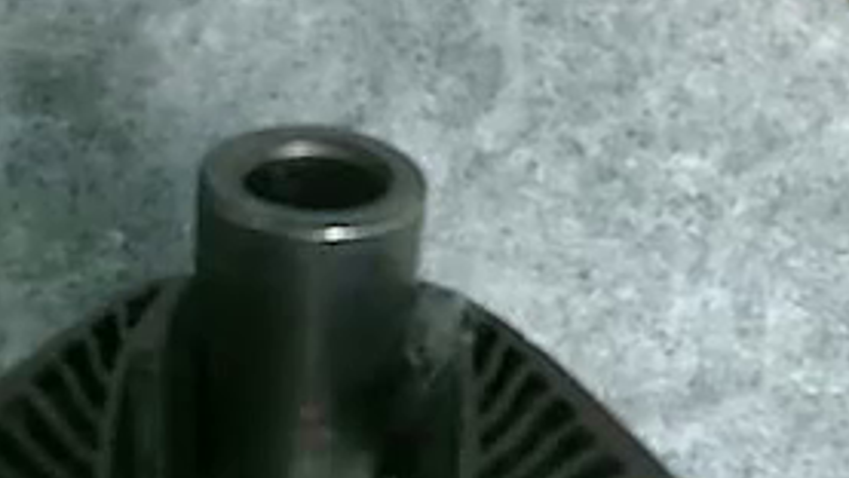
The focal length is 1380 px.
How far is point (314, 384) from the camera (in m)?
0.114
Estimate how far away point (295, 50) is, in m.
0.181
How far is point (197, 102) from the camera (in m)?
0.174
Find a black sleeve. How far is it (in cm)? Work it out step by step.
Location: (311, 246)
Edge pixels: (169, 342), (400, 367)
Size in the image = sqrt((400 - 169)**2 + (367 - 342)**2) = 232 px
Actual size ~ 2.0 cm
Distance = focal length * actual size / size in the image = 1380 * 2.0 / 232 = 11.9 cm
